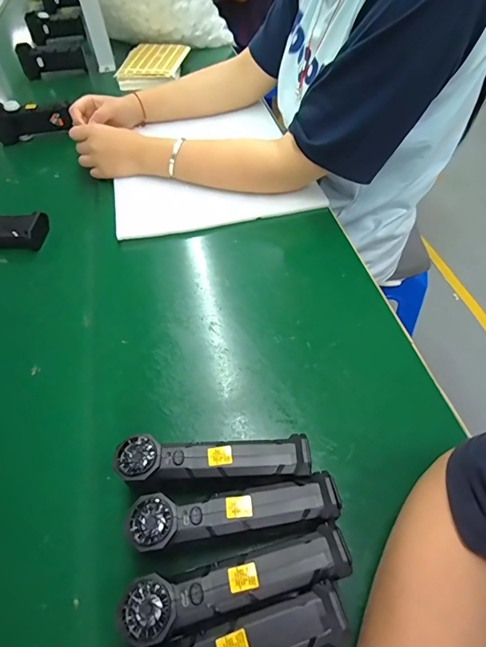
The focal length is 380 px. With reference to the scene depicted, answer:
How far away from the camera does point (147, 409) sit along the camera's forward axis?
397 mm

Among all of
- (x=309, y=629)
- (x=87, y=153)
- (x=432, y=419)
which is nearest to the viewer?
(x=309, y=629)

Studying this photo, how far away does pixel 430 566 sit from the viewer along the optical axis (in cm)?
25.8

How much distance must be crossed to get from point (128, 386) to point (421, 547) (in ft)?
0.989

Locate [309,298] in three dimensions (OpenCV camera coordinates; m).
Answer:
(0.086, -0.032, 0.491)

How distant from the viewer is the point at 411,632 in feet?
0.792

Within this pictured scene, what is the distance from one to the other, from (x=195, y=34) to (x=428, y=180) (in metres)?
0.705

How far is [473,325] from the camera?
1.312m

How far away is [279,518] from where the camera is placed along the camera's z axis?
0.926 ft

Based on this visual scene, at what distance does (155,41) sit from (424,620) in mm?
1175

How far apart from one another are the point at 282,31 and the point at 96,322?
606 millimetres

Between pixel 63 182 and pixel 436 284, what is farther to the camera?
pixel 436 284

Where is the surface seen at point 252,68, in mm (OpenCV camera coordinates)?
(17, -477, 718)

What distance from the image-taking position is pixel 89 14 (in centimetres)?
86.4

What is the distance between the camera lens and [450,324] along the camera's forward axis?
135.4 cm

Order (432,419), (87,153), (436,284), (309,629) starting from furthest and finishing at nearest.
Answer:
(436,284)
(87,153)
(432,419)
(309,629)

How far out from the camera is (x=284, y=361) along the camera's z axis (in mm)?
428

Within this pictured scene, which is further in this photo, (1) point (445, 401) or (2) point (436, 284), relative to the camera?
(2) point (436, 284)

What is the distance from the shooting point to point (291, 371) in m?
0.420

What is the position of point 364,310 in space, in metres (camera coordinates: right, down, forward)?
(0.147, -0.016, 0.464)

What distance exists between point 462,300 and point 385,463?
1.211m

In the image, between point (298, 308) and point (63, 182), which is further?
point (63, 182)

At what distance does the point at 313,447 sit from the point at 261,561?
0.125m
